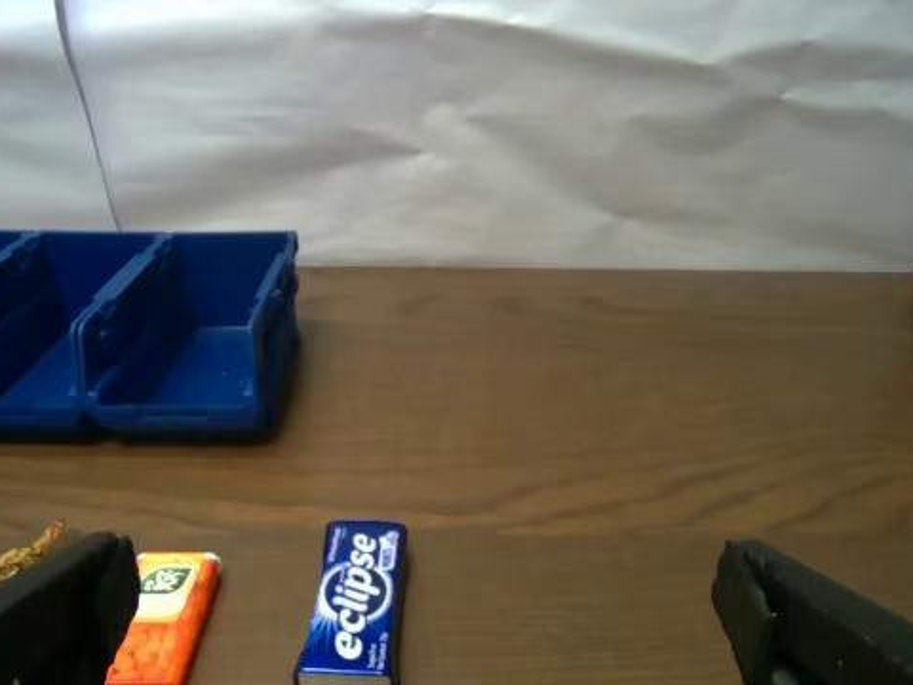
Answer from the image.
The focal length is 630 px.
With axes x right, y forward, z up, give the vector in centimeters that goes from the camera to the blue pack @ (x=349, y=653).
Answer: (-3.2, 23.7, -11.6)
